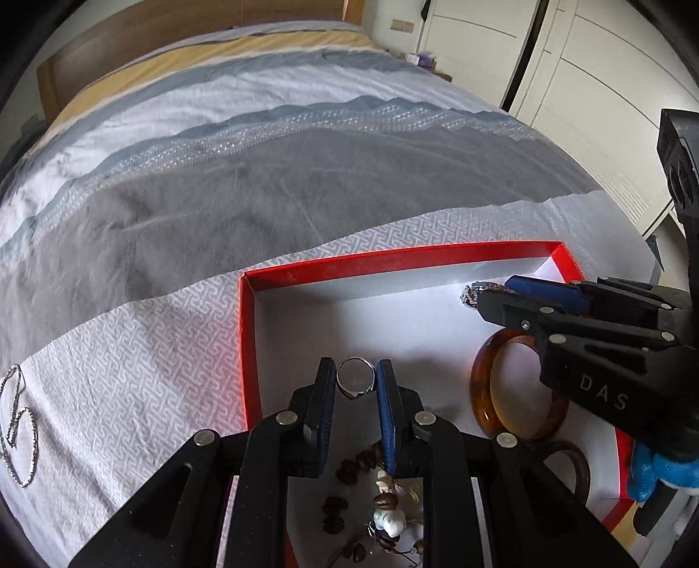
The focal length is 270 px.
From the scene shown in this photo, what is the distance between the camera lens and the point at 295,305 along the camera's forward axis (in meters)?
0.14

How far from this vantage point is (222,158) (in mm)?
203

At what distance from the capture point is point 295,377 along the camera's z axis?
0.394 feet

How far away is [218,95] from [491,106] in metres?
0.59

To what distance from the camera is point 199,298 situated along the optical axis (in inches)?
5.13

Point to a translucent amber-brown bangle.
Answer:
(480, 385)

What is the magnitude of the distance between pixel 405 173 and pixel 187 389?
0.739 ft

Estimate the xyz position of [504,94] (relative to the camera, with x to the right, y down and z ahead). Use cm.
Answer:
(76.7, -104.3, 92.8)

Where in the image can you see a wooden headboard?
(174, 34)

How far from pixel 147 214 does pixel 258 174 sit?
98 mm

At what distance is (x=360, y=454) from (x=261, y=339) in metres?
0.07

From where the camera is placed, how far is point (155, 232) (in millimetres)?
148

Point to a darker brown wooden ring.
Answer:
[581,471]

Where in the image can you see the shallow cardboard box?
(437, 256)

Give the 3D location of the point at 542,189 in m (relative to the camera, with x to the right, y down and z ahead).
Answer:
(0.233, -0.135, 0.256)

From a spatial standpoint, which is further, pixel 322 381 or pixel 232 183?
pixel 232 183

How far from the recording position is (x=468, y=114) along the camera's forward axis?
37.1cm

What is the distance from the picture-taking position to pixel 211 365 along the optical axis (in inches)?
4.50

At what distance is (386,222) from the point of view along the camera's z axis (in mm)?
176

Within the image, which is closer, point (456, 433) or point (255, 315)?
point (456, 433)

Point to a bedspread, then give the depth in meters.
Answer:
(271, 184), 0.187 meters

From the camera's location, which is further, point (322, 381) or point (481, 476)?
point (322, 381)
